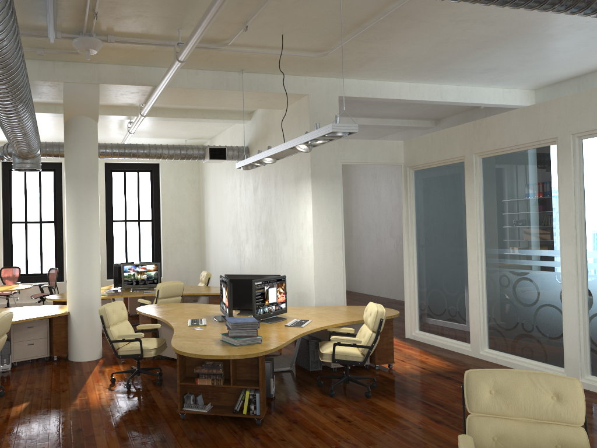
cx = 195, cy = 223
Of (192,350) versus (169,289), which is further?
(169,289)

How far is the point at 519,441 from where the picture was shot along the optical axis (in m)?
2.97

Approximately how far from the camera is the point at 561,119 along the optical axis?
6151 mm

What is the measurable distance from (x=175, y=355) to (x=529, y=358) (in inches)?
185

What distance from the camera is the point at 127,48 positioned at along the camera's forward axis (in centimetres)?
706

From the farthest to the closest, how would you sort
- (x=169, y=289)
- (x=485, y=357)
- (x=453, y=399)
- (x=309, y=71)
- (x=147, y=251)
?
(x=147, y=251), (x=169, y=289), (x=309, y=71), (x=485, y=357), (x=453, y=399)

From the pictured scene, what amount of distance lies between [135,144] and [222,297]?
4745 mm

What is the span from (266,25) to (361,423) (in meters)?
4.66

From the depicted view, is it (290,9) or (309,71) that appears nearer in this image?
(290,9)

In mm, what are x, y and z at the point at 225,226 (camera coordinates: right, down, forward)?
(753, 66, 12931)

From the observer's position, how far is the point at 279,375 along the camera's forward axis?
6762mm

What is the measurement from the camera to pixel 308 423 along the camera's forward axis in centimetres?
506

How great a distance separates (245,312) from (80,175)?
3.20 m

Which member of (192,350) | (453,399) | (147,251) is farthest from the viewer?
(147,251)

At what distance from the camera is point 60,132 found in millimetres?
12694

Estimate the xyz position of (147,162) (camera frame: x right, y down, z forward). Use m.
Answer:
(-1.36, -1.76, 14.83)

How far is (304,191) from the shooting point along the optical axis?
8.76 metres

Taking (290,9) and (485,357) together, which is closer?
(290,9)

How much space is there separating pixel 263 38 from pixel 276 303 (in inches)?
138

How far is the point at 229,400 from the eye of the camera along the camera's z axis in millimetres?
5342

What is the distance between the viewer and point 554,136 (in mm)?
6249

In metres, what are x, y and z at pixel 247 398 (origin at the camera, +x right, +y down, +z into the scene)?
(0.51, 1.70, 5.06)

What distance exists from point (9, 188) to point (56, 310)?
23.3 feet
